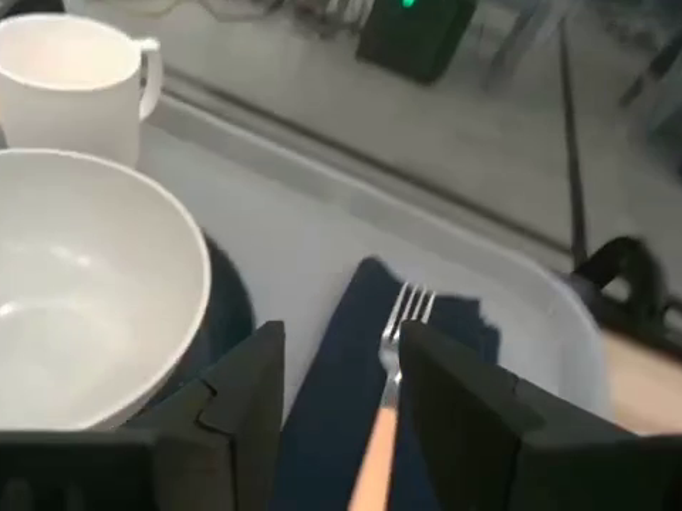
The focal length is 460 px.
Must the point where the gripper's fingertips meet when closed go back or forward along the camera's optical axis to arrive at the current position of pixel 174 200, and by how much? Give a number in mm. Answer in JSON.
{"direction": "forward", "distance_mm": 110}

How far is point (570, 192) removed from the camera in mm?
2226

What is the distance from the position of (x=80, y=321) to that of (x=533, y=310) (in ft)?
1.047

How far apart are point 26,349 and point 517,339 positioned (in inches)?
12.31

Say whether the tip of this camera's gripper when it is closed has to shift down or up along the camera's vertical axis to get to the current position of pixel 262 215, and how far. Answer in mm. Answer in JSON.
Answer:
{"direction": "up", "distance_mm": 50}

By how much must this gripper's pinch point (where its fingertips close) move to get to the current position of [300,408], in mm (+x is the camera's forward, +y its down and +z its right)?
(138, 64, -23)

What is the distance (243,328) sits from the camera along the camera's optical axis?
248 mm

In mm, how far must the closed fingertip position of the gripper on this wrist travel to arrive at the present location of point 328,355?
170

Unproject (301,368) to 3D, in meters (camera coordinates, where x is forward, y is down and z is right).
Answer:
(0.273, 0.067, -0.024)

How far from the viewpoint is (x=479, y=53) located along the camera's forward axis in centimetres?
301.3

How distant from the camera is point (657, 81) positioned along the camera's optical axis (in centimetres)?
305.9

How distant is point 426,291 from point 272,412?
10.03 inches

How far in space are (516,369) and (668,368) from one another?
142 mm

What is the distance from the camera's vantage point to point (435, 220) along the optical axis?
376mm

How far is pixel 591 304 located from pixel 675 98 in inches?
121.79

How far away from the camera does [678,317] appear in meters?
0.385

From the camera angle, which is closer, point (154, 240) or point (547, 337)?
point (154, 240)

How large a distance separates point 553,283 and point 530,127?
2.463 metres

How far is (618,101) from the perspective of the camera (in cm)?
323.5

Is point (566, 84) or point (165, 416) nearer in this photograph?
point (165, 416)

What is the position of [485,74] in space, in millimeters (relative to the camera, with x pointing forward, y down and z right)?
(2859, -1091, 860)

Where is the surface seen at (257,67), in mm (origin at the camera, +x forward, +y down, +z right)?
(2135, -884, -394)

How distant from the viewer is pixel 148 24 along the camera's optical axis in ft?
6.918

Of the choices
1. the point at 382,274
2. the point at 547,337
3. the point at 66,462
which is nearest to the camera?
the point at 66,462

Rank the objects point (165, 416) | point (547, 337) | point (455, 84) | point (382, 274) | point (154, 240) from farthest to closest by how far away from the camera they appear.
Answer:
1. point (455, 84)
2. point (547, 337)
3. point (382, 274)
4. point (154, 240)
5. point (165, 416)

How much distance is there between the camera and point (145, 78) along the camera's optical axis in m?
0.358

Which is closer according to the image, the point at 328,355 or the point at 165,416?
the point at 165,416
